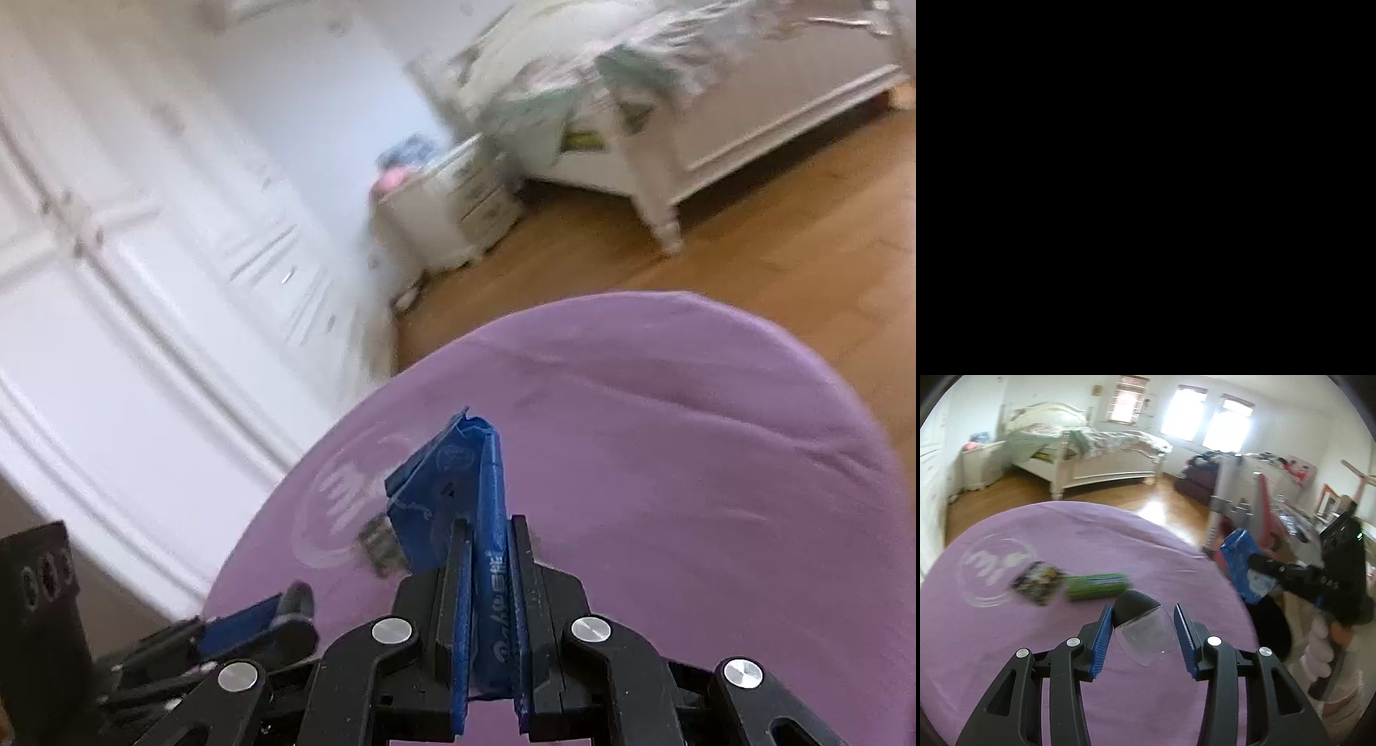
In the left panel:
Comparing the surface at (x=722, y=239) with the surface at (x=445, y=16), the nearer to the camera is the surface at (x=722, y=239).
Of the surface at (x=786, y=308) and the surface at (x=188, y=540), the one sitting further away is the surface at (x=786, y=308).
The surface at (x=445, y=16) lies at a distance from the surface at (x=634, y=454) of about three hundred fifty centimetres.
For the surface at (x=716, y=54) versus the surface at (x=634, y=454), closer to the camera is the surface at (x=634, y=454).
